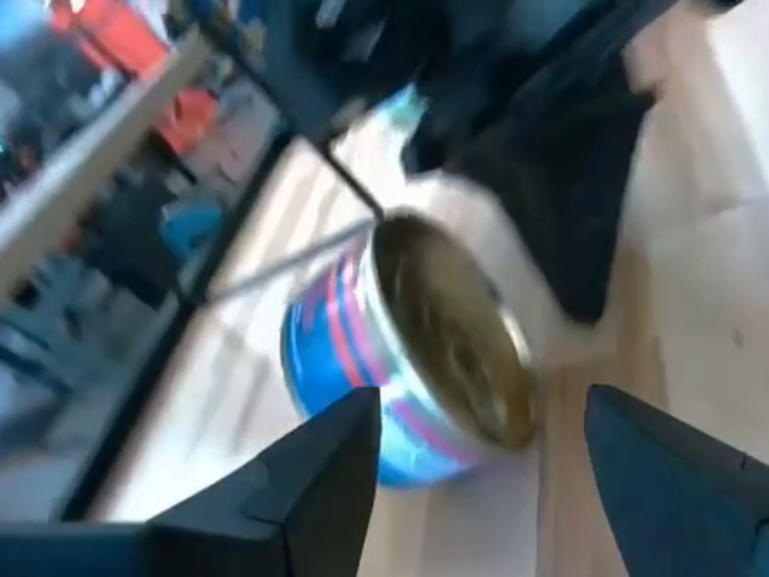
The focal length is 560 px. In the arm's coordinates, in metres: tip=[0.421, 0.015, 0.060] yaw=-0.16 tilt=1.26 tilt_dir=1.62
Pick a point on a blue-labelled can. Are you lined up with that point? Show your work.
Blue-labelled can: at (398, 325)
Where the gripper would land if lowered straight down: (630, 555)
Offset right in the image ≈ -0.025 m
Offset up in the image ≈ 0.041 m
Image right, in the arm's axes = (cos(yaw), sin(yaw)) = (cos(-0.16), sin(-0.16)) = (0.987, -0.159)
Image up, in the arm's axes = (-sin(yaw), cos(yaw)) = (0.159, 0.987)
Move = offset right × image right + offset up × image up = -0.025 × (0.987, -0.159) + 0.041 × (0.159, 0.987) = (-0.018, 0.044) m
Goal = tip + move = (0.421, 0.015) + (-0.018, 0.044) = (0.403, 0.059) m
Distance to move = √((-0.018)² + 0.044²) = 0.048 m
Lined up (within 0.02 m)? 0.048 ≥ 0.02, so no
